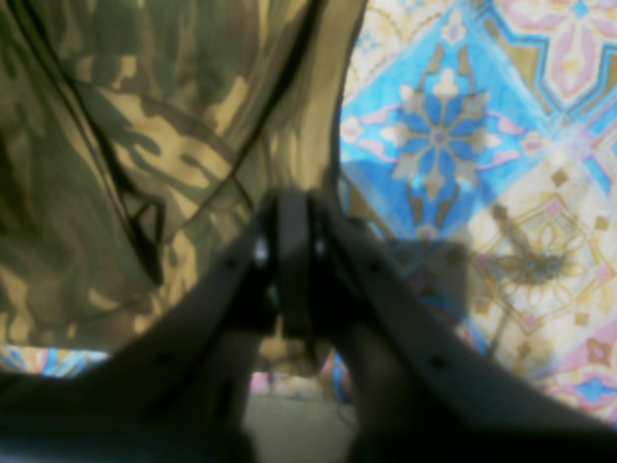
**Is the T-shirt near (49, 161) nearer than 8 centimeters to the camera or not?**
No.

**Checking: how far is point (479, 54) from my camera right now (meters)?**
That's 0.181 meters.

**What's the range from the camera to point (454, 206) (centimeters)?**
18.9 centimeters, roughly.

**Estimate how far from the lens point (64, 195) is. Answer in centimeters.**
It's roughly 16.5 centimeters from the lens.

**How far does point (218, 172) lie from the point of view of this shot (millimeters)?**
The depth is 176 millimeters.

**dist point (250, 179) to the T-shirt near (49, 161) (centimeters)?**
roughly 9.6 centimeters

